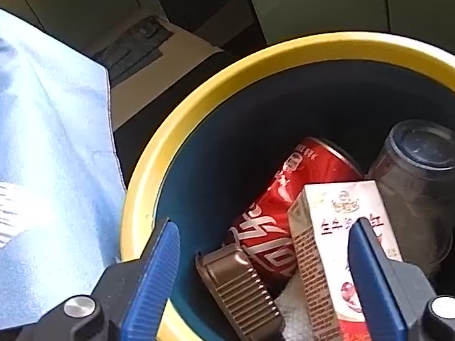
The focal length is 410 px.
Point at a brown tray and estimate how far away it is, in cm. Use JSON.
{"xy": [243, 292], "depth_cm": 21.9}
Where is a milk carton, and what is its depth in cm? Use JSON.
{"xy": [327, 272], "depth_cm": 21.3}
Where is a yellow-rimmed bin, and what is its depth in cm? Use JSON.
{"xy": [334, 45], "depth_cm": 27.4}
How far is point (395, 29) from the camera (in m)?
0.646
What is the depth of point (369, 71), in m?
0.273
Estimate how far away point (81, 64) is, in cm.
41.3
